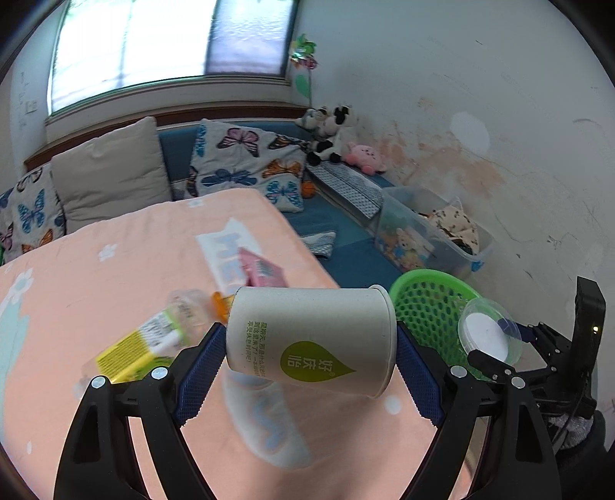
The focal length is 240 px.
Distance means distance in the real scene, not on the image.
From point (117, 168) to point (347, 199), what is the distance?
1.066 metres

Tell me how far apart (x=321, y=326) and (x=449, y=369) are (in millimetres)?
58

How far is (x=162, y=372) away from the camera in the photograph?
6.7 cm

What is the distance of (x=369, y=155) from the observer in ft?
3.515

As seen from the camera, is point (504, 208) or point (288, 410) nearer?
point (288, 410)

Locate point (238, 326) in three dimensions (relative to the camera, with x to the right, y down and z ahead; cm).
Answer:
(-3.2, 3.1, 10.6)

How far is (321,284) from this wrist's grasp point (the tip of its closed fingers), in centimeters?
21.3

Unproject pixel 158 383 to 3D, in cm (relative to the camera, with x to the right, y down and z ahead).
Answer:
(-5.1, 4.2, 6.2)

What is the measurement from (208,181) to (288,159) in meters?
0.418

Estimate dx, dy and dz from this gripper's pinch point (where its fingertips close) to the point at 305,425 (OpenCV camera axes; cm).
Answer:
(-0.1, 12.6, 6.3)

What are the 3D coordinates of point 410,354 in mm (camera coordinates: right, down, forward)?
(44, 39, 88)

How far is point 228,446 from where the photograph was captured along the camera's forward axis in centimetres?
16.3

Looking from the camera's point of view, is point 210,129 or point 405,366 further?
point 210,129

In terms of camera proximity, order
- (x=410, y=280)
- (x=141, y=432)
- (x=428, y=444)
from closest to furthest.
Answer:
(x=141, y=432) → (x=428, y=444) → (x=410, y=280)

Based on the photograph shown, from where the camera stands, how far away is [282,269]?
1.159ft

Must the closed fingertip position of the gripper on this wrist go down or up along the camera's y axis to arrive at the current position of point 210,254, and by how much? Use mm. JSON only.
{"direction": "up", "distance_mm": 47}

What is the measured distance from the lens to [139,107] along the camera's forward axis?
1091 millimetres

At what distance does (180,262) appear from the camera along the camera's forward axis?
0.330m

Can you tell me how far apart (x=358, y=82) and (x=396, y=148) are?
48.7 centimetres

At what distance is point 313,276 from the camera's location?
1.154ft

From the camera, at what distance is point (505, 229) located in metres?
0.665

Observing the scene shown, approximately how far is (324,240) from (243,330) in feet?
2.691

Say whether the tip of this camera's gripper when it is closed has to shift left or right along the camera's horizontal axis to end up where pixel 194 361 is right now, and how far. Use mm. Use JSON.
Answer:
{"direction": "left", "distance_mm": 44}

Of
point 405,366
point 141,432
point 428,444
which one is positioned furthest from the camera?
point 428,444

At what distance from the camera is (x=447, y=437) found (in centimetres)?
4.2

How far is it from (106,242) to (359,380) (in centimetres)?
47.2

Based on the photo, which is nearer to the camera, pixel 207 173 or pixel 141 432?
pixel 141 432
